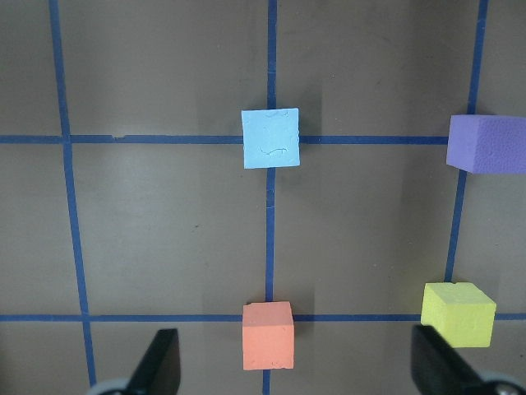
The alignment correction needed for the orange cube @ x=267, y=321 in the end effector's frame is 0.4 in left and 4.9 in down.
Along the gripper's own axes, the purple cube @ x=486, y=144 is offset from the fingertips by 8.7 in right, 3.4 in up and 10.0 in forward.
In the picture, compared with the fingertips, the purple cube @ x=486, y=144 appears higher.
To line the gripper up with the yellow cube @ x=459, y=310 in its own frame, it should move 8.6 in right and 4.3 in down.
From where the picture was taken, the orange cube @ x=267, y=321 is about 18.3 in away.
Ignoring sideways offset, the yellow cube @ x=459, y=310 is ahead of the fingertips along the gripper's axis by 11.2 in.
